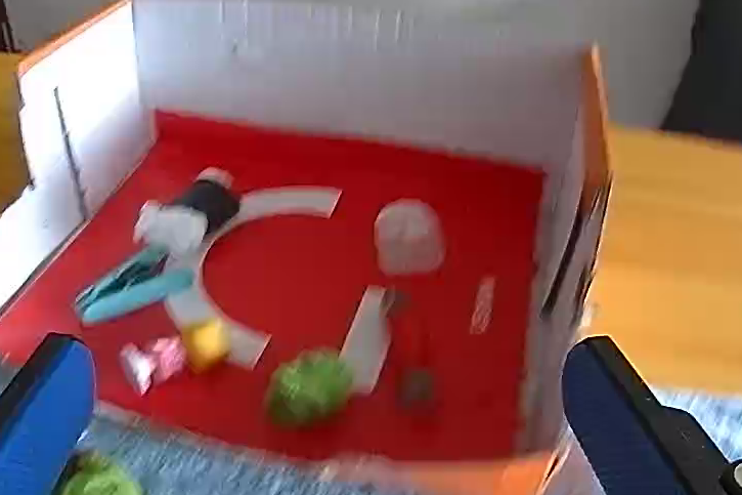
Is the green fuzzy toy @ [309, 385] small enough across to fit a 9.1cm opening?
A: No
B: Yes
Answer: B
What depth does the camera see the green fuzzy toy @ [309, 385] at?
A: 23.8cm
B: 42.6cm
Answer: A
